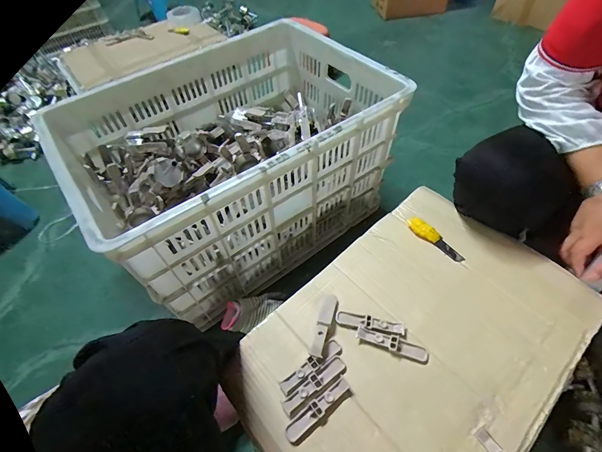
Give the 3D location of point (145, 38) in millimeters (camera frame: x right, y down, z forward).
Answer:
(-515, -619, 1027)

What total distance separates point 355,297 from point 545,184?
402 mm

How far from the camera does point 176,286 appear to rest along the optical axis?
603mm

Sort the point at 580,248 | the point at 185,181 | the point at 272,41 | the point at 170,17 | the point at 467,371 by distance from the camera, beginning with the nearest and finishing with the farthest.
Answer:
the point at 467,371 → the point at 580,248 → the point at 185,181 → the point at 272,41 → the point at 170,17

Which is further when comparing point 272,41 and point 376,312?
point 272,41

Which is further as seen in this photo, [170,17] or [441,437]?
[170,17]

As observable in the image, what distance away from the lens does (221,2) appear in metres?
1.722

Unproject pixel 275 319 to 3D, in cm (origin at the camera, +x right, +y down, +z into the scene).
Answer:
(-4.0, 14.5, 48.1)

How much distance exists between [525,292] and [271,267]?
532mm

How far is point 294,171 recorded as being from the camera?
598 millimetres

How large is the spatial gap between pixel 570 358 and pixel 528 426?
0.119 metres

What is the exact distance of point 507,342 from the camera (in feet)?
1.496

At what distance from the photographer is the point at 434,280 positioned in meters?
0.524

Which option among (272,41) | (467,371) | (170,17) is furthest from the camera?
(170,17)

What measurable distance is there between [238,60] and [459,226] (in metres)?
0.700

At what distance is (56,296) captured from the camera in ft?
2.667

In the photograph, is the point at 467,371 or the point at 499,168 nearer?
the point at 467,371

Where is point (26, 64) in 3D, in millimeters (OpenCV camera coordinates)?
(-1012, -593, 1143)

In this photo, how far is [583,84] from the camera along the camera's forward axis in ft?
1.668

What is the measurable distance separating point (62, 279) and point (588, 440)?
119.6cm

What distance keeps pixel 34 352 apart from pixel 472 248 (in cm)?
107.6

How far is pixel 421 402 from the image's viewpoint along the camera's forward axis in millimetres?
410

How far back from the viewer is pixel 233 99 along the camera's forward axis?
921 millimetres
